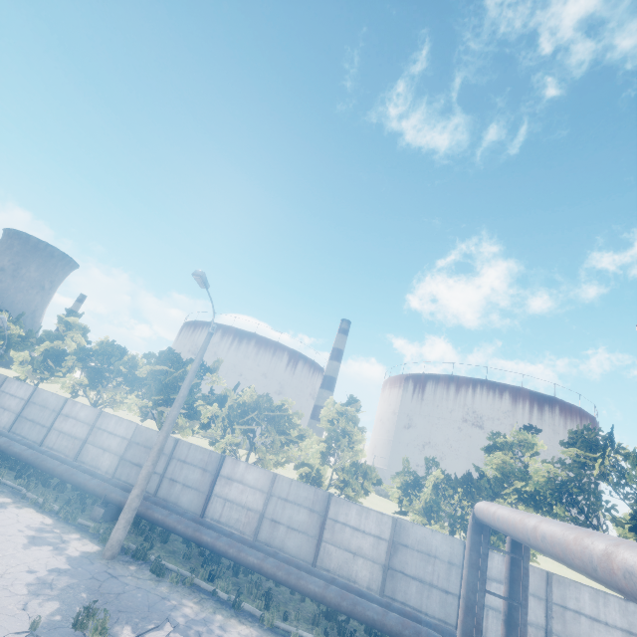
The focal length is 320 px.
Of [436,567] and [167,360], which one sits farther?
[167,360]

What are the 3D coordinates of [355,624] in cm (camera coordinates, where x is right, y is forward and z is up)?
(138, 1181, -1135)

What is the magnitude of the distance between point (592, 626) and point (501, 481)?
8379 millimetres

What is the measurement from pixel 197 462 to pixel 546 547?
15.6 meters

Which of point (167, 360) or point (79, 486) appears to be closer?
point (79, 486)

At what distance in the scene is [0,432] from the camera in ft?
57.3

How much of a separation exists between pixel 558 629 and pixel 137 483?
16056 mm

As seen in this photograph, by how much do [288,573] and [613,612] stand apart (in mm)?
11642

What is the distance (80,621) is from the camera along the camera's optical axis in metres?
7.38

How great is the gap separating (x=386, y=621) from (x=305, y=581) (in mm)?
2837

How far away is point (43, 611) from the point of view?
760 cm

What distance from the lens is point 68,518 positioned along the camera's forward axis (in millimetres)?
12758

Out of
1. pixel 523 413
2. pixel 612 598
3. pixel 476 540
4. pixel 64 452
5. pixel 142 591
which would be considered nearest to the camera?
pixel 476 540

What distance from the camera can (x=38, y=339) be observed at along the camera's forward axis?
2883 centimetres

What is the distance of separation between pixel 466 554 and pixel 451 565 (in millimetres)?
4920

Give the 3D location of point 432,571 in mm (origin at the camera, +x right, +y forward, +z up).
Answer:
(4579, 12797, -10178)

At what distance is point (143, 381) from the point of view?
856 inches

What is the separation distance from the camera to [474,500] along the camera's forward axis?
15.3 meters

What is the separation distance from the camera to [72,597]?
8.30 metres

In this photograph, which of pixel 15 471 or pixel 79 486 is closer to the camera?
pixel 79 486

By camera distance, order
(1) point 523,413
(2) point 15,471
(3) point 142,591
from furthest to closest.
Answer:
(1) point 523,413 > (2) point 15,471 > (3) point 142,591

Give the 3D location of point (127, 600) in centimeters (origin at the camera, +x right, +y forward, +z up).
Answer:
(-540, 902, -799)

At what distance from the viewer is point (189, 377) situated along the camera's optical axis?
1323 cm
